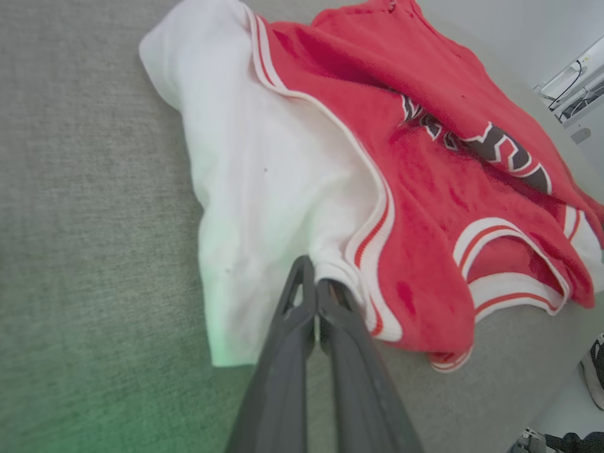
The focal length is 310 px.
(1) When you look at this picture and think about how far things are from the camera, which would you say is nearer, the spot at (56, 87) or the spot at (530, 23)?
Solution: spot at (56, 87)
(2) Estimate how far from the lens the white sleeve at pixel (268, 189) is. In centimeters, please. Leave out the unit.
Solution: 11.8
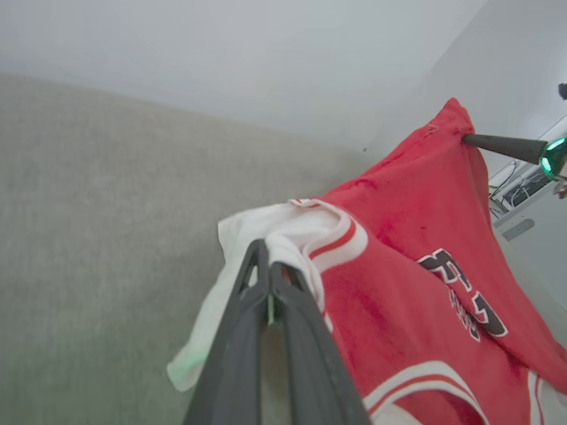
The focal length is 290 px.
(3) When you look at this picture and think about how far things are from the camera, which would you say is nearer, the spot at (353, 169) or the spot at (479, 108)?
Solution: spot at (353, 169)
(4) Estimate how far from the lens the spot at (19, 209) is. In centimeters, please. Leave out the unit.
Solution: 15.9
